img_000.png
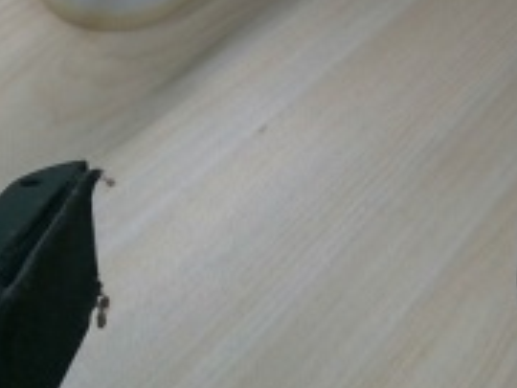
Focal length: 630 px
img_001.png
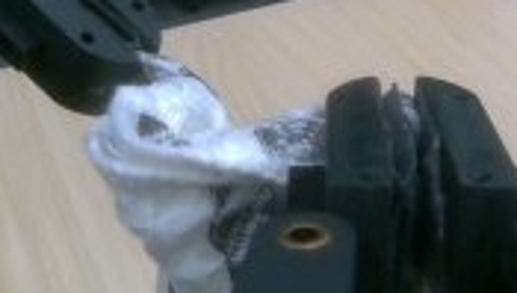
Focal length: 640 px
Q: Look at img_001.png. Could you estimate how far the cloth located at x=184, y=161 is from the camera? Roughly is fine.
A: Around 12 cm
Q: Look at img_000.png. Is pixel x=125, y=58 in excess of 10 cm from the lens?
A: Yes
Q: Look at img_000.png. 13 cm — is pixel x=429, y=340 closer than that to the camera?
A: No
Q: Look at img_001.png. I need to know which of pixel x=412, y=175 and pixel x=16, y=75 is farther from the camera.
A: Pixel x=16, y=75
